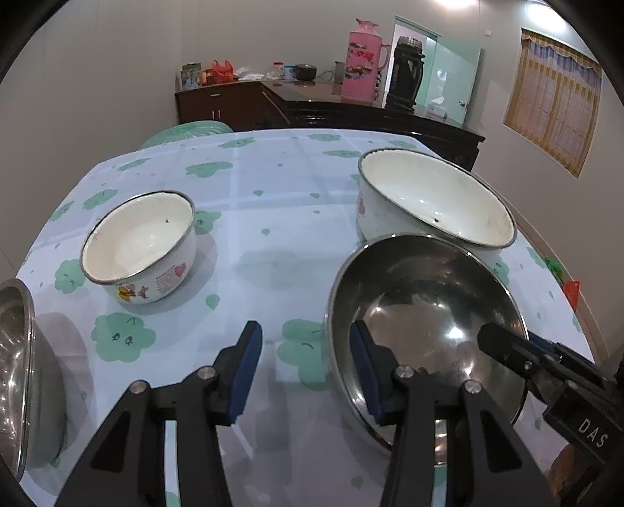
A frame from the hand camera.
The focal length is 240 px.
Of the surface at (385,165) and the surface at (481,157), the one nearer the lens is the surface at (385,165).
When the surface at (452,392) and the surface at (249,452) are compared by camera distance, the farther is the surface at (249,452).
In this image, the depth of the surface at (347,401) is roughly 7.6 centimeters.
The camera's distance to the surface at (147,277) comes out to 12.9 centimeters.
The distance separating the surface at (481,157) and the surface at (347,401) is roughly 333.3 centimeters.
